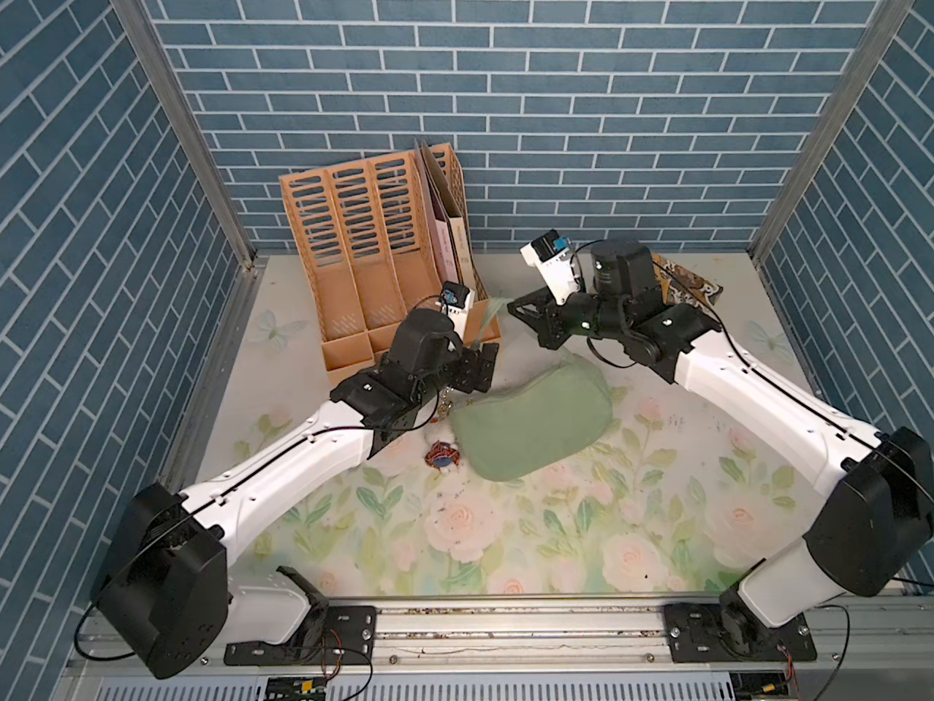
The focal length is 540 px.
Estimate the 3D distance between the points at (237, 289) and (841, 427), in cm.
116.5
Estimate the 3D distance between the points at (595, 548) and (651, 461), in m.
0.183
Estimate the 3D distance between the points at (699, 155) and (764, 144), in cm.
12.4
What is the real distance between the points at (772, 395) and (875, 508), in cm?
11.7
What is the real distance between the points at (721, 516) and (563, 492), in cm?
25.4
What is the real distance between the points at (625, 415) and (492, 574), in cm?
36.4
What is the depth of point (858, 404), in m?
0.953
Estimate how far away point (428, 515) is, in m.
0.860
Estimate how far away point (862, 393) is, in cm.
94.5
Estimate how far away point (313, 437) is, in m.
0.523
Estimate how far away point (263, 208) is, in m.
1.174
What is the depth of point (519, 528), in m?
0.847
